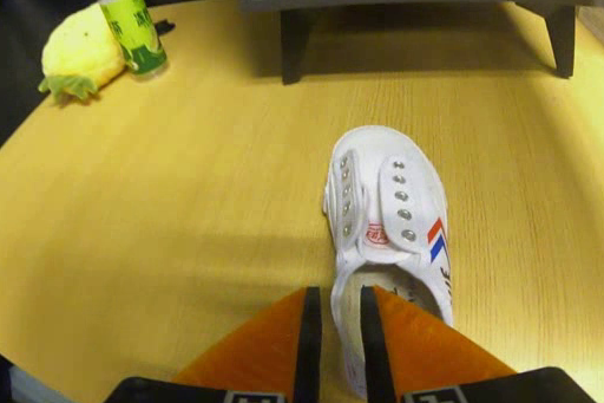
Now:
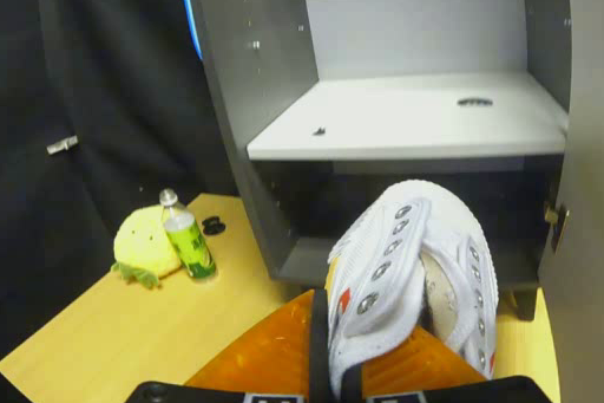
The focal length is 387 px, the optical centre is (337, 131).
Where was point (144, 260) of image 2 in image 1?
[77, 62]
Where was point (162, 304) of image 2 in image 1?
[100, 117]
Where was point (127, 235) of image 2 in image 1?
[58, 40]
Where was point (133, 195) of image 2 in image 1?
hidden
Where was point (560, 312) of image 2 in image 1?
out of view
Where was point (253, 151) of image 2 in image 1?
out of view
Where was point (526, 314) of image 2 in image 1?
[560, 68]
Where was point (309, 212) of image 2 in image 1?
out of view
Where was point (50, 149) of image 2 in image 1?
out of view
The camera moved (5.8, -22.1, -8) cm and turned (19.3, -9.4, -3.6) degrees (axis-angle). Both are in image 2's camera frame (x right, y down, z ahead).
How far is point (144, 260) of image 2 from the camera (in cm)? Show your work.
Match in image 1: (77, 62)
Lens distortion: too large to triangulate
Depth by eye ≈ 59.9 cm
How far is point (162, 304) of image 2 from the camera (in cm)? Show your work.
Match in image 1: (100, 117)
Lens distortion: too large to triangulate
Depth by eye ≈ 56.3 cm
